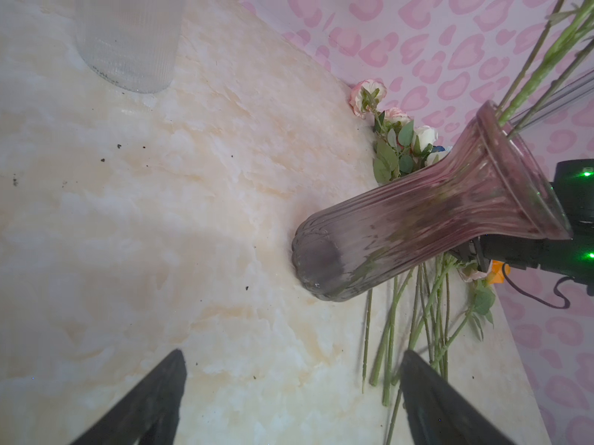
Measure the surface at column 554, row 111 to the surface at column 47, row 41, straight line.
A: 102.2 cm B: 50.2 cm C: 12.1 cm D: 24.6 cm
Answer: A: 102.2 cm
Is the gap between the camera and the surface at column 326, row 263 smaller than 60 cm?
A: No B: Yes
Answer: B: Yes
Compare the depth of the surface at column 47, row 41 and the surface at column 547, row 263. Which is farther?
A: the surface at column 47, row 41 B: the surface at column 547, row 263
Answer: B: the surface at column 547, row 263
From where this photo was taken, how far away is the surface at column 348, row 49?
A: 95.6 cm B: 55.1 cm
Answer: B: 55.1 cm
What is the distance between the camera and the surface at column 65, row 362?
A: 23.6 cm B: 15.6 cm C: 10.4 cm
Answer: B: 15.6 cm
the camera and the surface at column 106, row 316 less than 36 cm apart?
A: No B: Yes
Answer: B: Yes
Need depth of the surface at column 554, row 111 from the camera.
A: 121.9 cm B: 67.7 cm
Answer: B: 67.7 cm
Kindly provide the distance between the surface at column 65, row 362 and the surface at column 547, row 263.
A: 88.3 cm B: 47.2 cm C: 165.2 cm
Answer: B: 47.2 cm
